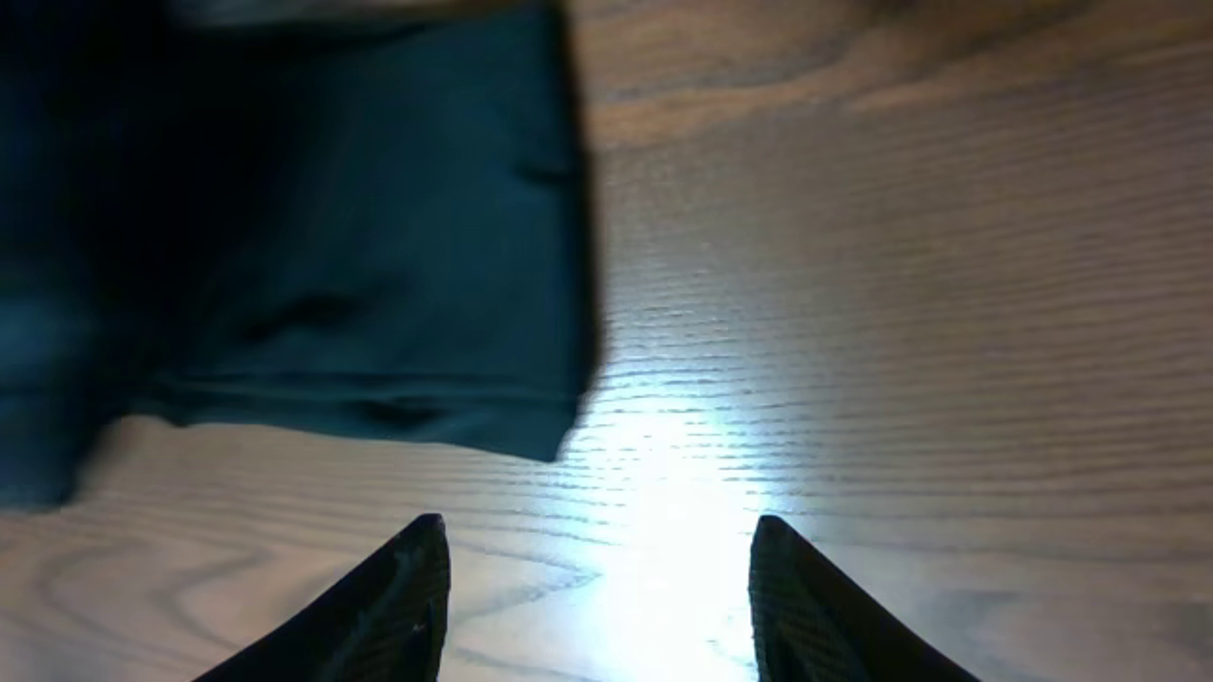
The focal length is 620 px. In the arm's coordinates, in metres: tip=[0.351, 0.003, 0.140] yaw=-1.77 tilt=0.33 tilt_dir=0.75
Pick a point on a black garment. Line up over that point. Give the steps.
Black garment: at (296, 233)
Going straight down, the gripper lands at: (708, 339)
Error right in the picture ≈ -0.186 m
Error up in the picture ≈ 0.035 m
Picture right, in the arm's axes = (cos(yaw), sin(yaw)) = (cos(-1.77), sin(-1.77)) = (-0.198, -0.980)
Picture up, in the arm's axes = (-sin(yaw), cos(yaw)) = (0.980, -0.198)
Move = error right × picture right + error up × picture up = -0.186 × (-0.198, -0.980) + 0.035 × (0.980, -0.198) = (0.071, 0.175) m
New position = tip + move = (0.351, 0.003) + (0.071, 0.175) = (0.422, 0.178) m
Length of the move = √(0.071² + 0.175²) = 0.189 m
Already lined up (within 0.02 m)? 0.189 ≥ 0.02, so no
